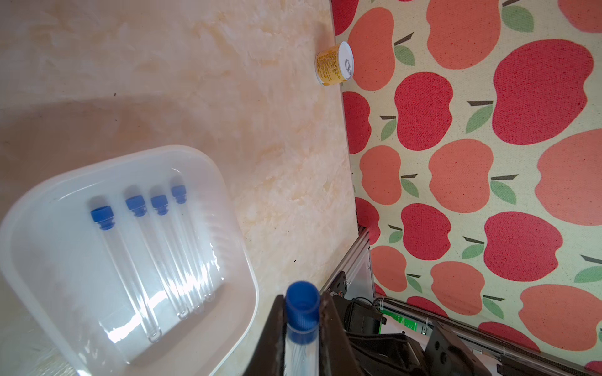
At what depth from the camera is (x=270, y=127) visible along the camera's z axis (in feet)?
1.29

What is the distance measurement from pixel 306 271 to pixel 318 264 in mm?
49

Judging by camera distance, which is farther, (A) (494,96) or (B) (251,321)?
(A) (494,96)

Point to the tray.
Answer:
[30,208]

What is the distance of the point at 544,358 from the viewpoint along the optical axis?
22.23 inches

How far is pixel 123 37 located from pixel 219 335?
13.96 inches

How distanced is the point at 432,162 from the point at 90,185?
2.269 feet

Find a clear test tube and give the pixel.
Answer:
(301, 345)

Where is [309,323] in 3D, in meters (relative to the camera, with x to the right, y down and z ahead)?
(0.005, 0.053, 0.085)

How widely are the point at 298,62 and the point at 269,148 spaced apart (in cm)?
19.7

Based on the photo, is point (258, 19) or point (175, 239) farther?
point (258, 19)

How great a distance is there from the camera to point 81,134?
0.666ft

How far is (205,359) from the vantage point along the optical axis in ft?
0.88

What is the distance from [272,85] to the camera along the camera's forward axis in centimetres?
39.2

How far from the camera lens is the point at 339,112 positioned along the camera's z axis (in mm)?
590

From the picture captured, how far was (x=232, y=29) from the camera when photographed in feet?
1.07

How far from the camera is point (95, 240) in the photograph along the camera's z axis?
21.1cm

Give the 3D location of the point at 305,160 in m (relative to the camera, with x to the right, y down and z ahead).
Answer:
(0.020, -0.050, 0.477)
